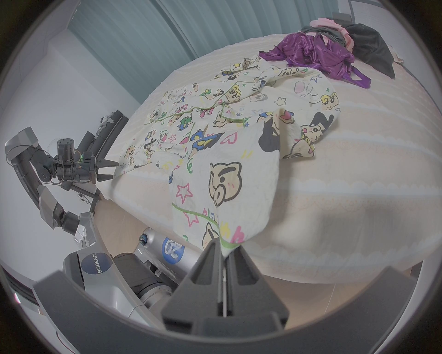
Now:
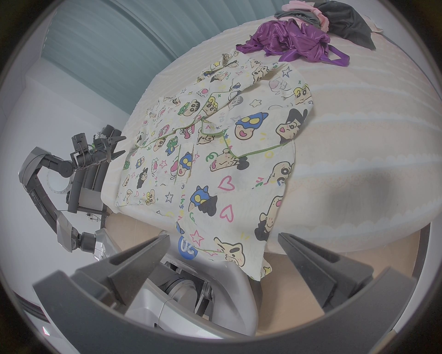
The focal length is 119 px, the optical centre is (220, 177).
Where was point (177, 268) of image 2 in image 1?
[156, 270]
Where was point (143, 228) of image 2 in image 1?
[131, 220]
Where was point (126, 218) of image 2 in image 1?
[117, 207]
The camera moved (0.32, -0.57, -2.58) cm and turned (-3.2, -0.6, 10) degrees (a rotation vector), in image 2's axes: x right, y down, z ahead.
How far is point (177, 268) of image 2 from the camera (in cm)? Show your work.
Same point in image 1: (156, 270)
Lens distortion: too large to triangulate
Depth by eye ~ 39.7 cm
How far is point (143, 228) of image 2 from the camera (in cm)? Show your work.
Same point in image 1: (131, 220)
Lens distortion: too large to triangulate
Depth by eye ~ 95.4 cm
